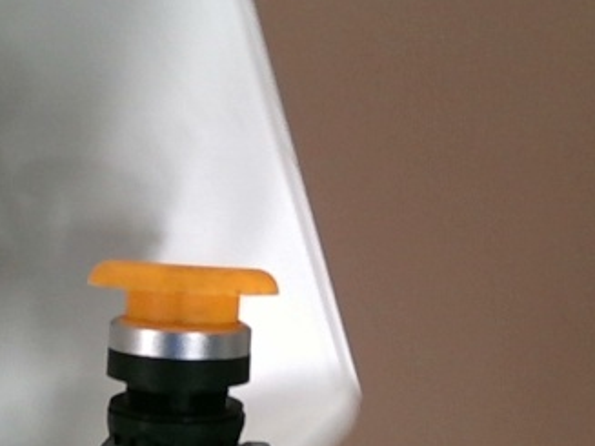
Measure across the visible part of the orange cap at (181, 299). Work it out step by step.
Real size: about 1.3 cm
Edges: (180, 326), (184, 266)
Apparent size = sqrt((184 - 180)^2 + (326 - 266)^2) = 60 px
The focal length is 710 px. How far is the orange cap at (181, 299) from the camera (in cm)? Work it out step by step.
Depth = focal length * real size / apparent size = 710 * 1.3 / 60 = 15.4 cm
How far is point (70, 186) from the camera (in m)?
0.16
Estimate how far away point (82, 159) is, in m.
0.16
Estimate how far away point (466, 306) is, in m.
0.46
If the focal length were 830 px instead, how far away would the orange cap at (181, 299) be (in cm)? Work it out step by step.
Depth = focal length * real size / apparent size = 830 * 1.3 / 60 = 18.0 cm
